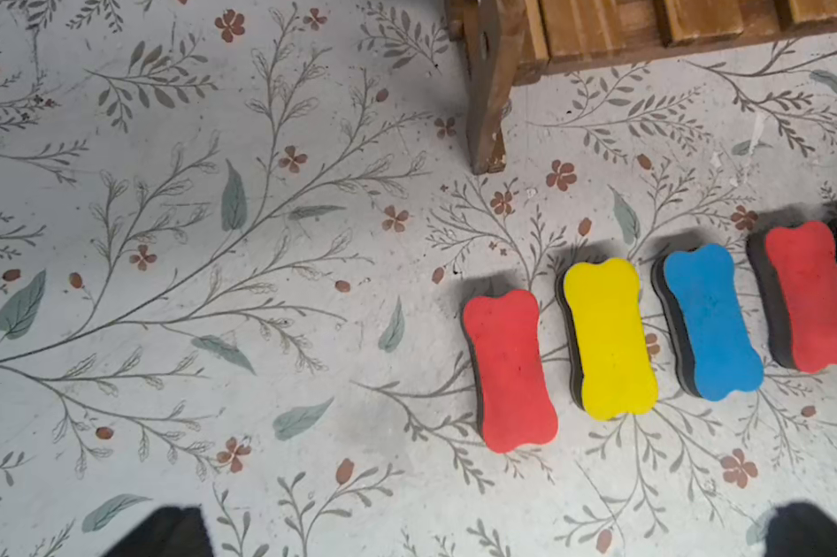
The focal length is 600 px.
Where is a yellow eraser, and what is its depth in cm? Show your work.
Position in the image: (598, 289)
Edge pixels: (575, 344), (644, 333)
Size in the image = √((644 − 575)² + (344 − 333)²) = 70 px
Real size ≈ 3.6 cm
Distance = focal length × real size ÷ size in the image = 600 × 3.6 ÷ 70 = 30.9 cm
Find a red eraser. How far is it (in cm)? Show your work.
Position in the image: (516, 410)
Edge pixels: (478, 377), (542, 366)
Size in the image = √((542 − 478)² + (377 − 366)²) = 65 px
Real size ≈ 3.1 cm
Distance = focal length × real size ÷ size in the image = 600 × 3.1 ÷ 65 = 28.6 cm
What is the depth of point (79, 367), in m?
0.290
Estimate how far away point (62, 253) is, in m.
0.299
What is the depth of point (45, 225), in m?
0.301
